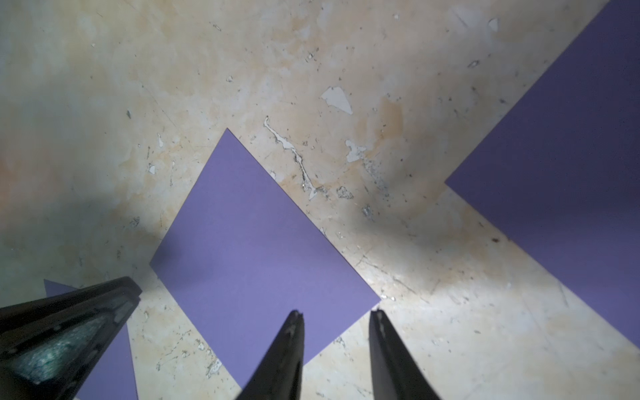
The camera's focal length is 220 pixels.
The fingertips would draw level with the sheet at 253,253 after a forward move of 6.4 cm.
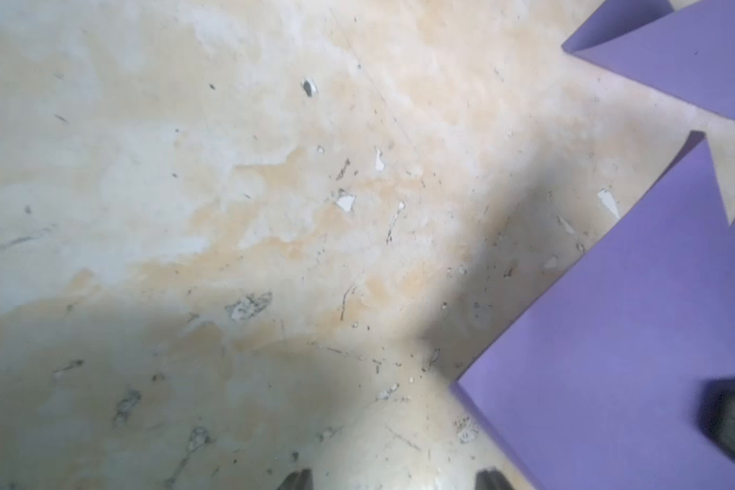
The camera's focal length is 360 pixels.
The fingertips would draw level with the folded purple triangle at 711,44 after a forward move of 20.9 cm.
